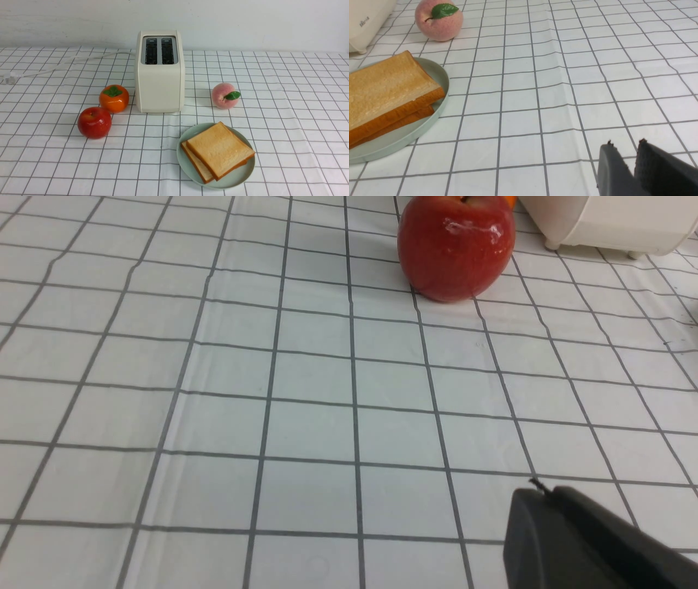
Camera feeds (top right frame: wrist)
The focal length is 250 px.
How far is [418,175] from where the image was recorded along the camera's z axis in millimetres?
254

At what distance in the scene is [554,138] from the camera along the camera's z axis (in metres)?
0.273

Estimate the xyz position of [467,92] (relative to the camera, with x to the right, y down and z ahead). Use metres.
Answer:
(-0.085, -0.014, 0.345)

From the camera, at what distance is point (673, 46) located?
0.386 metres

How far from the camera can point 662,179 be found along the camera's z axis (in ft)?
0.287

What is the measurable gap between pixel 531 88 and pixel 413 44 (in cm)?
26.7

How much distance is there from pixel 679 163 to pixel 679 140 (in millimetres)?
199

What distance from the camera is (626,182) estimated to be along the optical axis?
8.0 cm

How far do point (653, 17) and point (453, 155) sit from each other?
16.81 inches

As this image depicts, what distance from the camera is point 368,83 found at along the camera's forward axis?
319mm

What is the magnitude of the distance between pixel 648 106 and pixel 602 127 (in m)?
0.066

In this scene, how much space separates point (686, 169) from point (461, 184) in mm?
206

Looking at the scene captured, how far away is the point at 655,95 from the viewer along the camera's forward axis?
0.309m

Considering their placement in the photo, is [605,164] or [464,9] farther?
[464,9]

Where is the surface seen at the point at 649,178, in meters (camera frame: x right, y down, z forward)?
(0.047, 0.030, 0.097)

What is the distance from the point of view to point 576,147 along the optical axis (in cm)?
26.2

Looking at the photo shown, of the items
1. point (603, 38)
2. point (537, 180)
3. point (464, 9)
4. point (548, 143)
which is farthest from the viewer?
point (464, 9)

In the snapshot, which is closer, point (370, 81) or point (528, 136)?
point (528, 136)

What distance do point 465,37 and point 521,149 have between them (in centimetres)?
28.7

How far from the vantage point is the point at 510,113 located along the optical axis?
1.009 feet

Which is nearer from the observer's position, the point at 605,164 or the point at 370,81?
the point at 605,164

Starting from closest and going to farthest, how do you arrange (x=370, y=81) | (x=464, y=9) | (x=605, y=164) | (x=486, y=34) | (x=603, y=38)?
(x=605, y=164)
(x=370, y=81)
(x=603, y=38)
(x=486, y=34)
(x=464, y=9)

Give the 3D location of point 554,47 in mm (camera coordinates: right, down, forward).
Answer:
(42, -93, 415)
